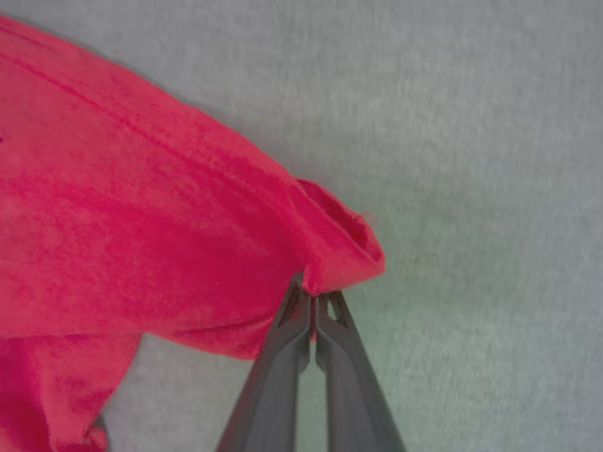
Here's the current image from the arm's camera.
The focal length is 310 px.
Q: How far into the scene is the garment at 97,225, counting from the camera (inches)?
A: 4.5
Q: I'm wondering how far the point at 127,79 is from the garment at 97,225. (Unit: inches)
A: 2.1
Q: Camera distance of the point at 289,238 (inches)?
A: 4.4
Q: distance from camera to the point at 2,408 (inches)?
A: 4.4
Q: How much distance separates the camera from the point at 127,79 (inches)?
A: 4.5
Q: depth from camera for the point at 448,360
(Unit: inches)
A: 4.7
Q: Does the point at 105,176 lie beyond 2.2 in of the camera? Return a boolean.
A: true
